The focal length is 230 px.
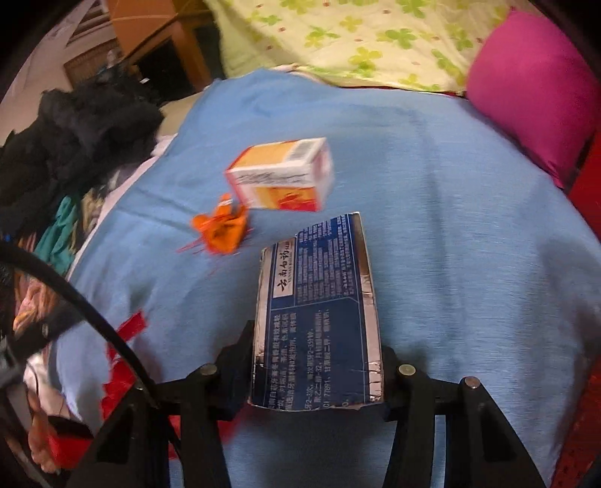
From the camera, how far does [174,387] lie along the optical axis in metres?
0.065

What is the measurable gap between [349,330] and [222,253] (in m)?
0.148

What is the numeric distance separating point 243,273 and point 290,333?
10.1 cm

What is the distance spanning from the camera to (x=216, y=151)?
0.331m

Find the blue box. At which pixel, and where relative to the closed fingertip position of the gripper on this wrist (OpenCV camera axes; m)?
[319, 311], offset (0.005, -0.018, -0.041)

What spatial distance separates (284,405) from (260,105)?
1.733 ft

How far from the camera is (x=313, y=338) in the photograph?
0.082 m

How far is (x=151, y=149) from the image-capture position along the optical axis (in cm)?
49.2

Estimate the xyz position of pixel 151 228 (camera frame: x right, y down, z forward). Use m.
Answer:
(-0.198, -0.047, 0.250)

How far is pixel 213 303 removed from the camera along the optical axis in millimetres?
168

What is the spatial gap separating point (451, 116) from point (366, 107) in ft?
0.515

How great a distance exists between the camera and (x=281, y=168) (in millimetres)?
166

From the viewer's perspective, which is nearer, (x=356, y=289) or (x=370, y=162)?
(x=356, y=289)

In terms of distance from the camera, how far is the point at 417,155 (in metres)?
0.214

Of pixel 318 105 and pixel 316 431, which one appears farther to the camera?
pixel 318 105

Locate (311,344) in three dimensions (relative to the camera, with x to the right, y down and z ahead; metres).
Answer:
(0.003, 0.029, 0.081)

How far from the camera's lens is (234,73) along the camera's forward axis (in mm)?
699

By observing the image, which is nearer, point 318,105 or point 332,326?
point 332,326
